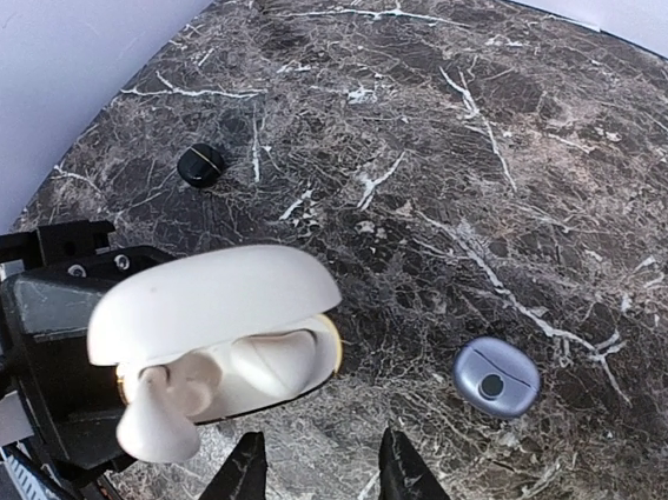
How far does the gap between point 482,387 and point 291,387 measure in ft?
0.64

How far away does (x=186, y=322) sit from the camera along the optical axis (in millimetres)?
68

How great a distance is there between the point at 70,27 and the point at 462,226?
628mm

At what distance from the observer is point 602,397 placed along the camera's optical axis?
0.766 ft

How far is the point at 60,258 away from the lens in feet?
0.42

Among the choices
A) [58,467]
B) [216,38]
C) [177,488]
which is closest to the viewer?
[58,467]

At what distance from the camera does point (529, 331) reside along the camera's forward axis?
26.9 cm

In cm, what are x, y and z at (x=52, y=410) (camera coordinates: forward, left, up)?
(10.5, 9.3, -5.4)

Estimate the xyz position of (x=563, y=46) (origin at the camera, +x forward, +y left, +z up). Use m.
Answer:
(0.371, -0.265, 0.231)

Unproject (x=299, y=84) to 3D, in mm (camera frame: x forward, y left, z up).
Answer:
(437, 38, 191)

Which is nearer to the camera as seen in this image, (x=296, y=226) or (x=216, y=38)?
(x=296, y=226)

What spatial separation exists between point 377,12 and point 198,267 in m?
0.51

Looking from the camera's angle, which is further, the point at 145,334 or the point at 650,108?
the point at 650,108

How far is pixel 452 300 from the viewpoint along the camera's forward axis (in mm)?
293

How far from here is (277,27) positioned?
0.51m

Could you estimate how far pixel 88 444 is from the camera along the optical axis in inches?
4.09

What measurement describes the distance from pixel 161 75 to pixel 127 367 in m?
0.58

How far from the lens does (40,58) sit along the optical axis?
45.5cm

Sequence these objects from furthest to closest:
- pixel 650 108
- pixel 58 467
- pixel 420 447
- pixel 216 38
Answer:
pixel 216 38 → pixel 650 108 → pixel 420 447 → pixel 58 467

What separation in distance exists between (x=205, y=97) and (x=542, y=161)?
1.310 ft

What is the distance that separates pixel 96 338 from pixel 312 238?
0.28m

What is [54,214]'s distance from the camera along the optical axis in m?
0.47

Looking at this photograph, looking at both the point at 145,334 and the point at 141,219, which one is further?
the point at 141,219
